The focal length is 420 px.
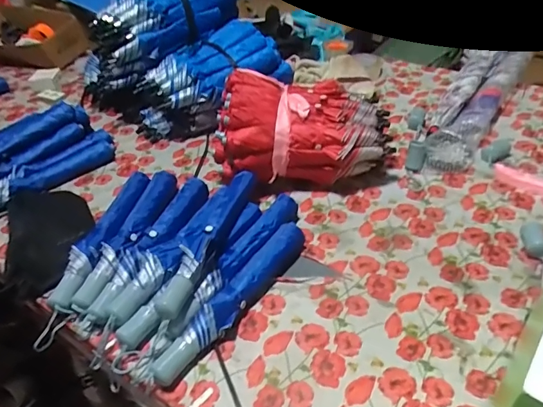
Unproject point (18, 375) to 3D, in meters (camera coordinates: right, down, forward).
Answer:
(-0.755, 0.512, 1.254)

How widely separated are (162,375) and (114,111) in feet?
2.890

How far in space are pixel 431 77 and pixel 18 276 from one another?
45.68 inches

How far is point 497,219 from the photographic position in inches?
31.84

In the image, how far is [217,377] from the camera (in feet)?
1.945

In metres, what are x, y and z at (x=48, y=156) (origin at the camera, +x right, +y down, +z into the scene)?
(-0.519, -0.109, 0.979)

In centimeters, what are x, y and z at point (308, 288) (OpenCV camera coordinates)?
(6.2, 14.3, 70.7)

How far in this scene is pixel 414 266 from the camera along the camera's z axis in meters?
0.733

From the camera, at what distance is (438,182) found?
896mm

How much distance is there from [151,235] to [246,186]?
198mm

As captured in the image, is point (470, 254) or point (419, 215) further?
point (419, 215)

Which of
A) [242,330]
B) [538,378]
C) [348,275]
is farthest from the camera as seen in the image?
[348,275]

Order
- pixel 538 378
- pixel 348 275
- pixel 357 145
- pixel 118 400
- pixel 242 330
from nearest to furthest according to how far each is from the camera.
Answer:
pixel 538 378 → pixel 242 330 → pixel 348 275 → pixel 357 145 → pixel 118 400

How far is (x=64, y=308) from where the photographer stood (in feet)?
2.199

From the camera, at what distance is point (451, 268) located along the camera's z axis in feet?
2.386

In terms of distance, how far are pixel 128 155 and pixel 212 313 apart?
576 millimetres

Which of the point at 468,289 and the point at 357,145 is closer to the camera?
the point at 468,289

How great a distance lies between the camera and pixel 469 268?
727mm

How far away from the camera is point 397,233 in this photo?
0.796 m

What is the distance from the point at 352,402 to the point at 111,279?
42.0 cm

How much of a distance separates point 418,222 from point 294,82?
1.920 ft

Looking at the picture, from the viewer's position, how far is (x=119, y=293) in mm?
663

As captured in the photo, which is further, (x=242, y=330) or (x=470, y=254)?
(x=470, y=254)
